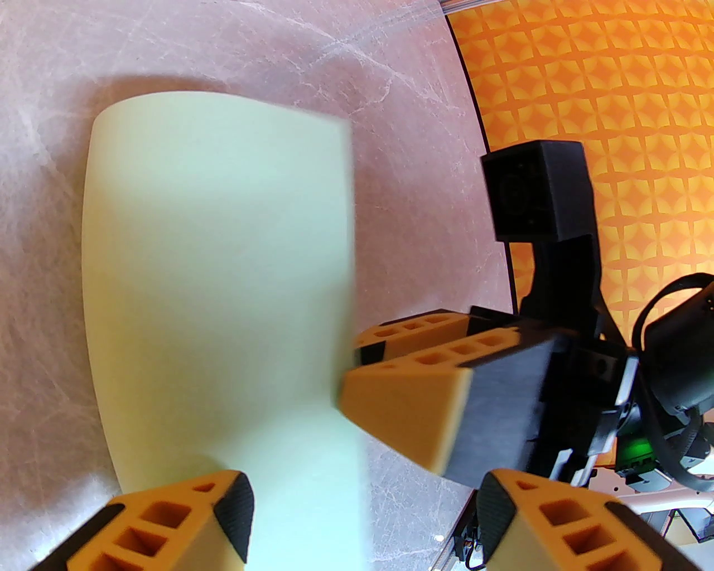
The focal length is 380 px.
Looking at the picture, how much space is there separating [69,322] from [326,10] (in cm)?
26.0

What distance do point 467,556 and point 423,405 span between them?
0.388m

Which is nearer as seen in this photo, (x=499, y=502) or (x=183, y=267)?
(x=499, y=502)

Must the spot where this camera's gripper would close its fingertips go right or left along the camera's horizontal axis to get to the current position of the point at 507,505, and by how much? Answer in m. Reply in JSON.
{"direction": "right", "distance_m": 0.040}

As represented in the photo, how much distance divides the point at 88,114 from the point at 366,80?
21.2 cm

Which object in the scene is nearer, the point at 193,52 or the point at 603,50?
the point at 193,52

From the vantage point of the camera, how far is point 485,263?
1.482 feet

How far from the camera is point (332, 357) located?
0.130m

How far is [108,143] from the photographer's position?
0.092 meters

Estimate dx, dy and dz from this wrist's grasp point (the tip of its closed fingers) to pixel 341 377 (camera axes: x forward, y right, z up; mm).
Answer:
(40, 1, 18)

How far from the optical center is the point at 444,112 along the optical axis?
1.259ft

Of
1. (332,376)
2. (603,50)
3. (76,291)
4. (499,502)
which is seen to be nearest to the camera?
(499,502)

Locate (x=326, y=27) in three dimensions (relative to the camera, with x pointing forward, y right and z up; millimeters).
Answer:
(211, -19, 193)

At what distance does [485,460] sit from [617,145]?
24.09 inches

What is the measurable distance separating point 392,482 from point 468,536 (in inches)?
8.30

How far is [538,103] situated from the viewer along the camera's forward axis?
0.512 m

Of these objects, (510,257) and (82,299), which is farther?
(510,257)

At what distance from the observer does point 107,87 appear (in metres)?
0.099

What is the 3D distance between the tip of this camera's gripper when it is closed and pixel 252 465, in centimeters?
3.5

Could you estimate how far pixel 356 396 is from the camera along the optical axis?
0.117 m

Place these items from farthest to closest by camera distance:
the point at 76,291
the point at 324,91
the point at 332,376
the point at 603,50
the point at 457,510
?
the point at 603,50, the point at 457,510, the point at 324,91, the point at 332,376, the point at 76,291

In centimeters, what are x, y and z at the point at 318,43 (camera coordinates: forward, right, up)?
(20.4, -2.3, 17.0)

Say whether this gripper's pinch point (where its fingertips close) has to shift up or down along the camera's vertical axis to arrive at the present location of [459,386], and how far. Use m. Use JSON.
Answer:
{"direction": "up", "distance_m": 0.021}

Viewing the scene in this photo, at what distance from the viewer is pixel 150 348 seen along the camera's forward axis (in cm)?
9.4

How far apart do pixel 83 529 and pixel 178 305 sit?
0.068m

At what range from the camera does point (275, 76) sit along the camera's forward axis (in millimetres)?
173

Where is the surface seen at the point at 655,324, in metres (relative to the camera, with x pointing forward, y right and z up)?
(0.148, 0.162, -0.014)
